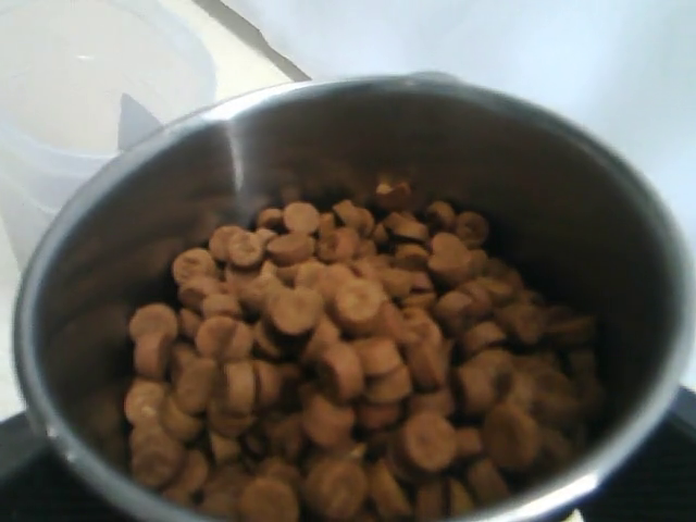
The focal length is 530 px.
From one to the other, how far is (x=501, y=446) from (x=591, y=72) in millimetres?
337

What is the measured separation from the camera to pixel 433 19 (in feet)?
1.259

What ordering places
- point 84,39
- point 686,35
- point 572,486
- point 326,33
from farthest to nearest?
point 326,33, point 686,35, point 84,39, point 572,486

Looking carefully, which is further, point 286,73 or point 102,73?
point 286,73

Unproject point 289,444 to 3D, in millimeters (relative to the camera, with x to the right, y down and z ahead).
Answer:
(-7, 26, 69)

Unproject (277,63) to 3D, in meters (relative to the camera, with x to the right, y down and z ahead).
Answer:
(-0.063, -0.165, 0.497)

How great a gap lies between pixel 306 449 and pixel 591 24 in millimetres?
340

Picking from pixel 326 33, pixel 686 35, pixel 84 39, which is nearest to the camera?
pixel 84 39

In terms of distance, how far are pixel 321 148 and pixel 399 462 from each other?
6.8cm

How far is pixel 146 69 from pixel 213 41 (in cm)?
26.9

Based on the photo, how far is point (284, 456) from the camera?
2.63 inches

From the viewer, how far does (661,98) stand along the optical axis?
33.2cm

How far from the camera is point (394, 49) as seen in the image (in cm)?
42.0

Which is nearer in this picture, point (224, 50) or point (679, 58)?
point (679, 58)

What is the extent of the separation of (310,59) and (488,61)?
0.547 ft

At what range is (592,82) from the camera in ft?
1.147

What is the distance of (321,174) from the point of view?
0.118 m

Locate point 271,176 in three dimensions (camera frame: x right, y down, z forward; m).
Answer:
(-0.016, -0.014, 0.114)

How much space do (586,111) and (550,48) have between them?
5.0 cm

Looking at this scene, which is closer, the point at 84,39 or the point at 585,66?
the point at 84,39

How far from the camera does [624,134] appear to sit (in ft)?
1.183

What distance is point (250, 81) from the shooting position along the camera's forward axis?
1.568 feet

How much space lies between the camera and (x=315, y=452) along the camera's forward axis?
67 mm
